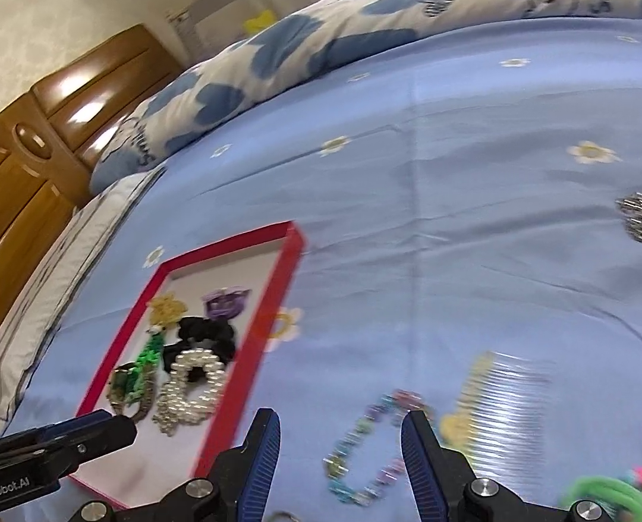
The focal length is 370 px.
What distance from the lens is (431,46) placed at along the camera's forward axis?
0.668m

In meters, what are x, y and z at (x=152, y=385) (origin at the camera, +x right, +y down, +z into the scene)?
(-0.159, 0.110, 0.302)

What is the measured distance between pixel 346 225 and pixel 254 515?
0.302 metres

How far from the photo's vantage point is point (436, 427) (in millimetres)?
175

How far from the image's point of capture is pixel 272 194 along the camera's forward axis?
1.575 feet

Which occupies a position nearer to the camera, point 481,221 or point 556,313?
point 556,313

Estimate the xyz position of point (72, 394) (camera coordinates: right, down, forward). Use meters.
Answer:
(-0.338, 0.161, 0.385)

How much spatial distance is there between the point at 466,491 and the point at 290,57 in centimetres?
94.3

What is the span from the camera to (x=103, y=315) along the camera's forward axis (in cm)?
49.4

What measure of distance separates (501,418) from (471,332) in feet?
0.205

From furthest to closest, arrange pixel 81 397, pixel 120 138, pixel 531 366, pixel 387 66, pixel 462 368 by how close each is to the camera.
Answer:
1. pixel 120 138
2. pixel 387 66
3. pixel 81 397
4. pixel 462 368
5. pixel 531 366

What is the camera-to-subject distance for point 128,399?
310mm

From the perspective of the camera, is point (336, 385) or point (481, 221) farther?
point (481, 221)

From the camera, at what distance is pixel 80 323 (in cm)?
53.3

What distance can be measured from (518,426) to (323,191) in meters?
0.328

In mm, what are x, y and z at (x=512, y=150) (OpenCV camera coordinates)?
(188, -119, 323)

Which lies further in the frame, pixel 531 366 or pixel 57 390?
pixel 57 390

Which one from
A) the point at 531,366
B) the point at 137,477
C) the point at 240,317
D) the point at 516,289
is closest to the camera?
the point at 531,366

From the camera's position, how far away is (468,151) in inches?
13.77

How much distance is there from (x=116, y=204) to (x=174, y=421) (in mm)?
725

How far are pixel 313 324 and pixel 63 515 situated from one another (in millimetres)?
327

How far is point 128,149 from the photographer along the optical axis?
3.129ft

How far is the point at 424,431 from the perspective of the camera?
9.7cm
